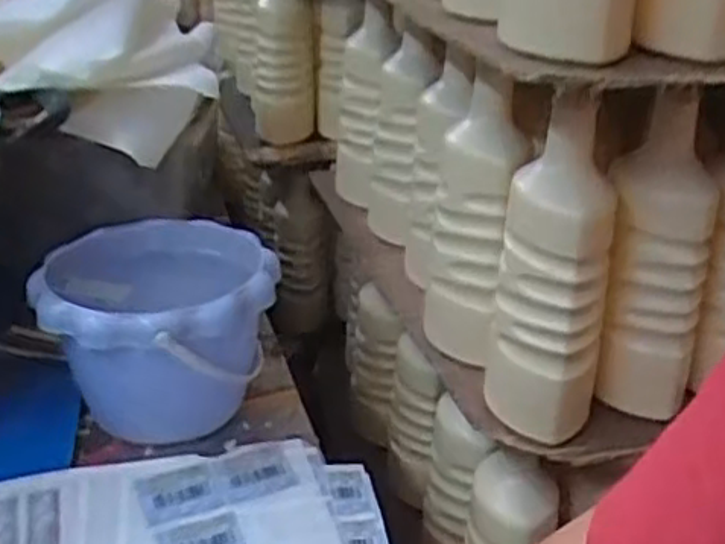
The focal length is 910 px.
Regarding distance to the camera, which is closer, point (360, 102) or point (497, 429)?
point (497, 429)

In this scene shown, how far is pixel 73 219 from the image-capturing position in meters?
0.870

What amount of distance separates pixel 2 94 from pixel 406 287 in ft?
1.428

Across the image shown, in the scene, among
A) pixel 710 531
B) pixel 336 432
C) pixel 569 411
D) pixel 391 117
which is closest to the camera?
pixel 710 531

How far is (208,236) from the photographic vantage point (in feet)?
2.257

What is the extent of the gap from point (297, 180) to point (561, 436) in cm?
76.7

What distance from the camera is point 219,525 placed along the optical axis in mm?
554

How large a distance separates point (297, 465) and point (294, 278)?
0.841 metres

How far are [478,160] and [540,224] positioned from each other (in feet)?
0.296

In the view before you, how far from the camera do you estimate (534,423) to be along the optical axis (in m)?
0.620

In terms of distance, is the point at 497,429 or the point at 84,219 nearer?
the point at 497,429

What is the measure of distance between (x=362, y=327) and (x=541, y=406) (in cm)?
48.5

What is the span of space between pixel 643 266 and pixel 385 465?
605 mm

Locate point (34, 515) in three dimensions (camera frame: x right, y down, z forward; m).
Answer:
(-0.199, 0.148, 0.562)

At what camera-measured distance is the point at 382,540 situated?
0.538 meters

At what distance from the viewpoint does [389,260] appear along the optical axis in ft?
3.086

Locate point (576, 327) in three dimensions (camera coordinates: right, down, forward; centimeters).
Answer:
(13.9, 3.6, 58.6)

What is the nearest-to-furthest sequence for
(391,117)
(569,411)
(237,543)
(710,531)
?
(710,531), (237,543), (569,411), (391,117)

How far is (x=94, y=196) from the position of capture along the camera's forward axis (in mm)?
823

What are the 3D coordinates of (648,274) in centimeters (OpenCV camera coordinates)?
(18.9, 0.2, 59.6)

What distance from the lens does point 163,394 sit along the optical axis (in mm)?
593

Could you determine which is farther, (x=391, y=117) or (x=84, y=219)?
(x=391, y=117)

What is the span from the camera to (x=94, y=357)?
57.8cm
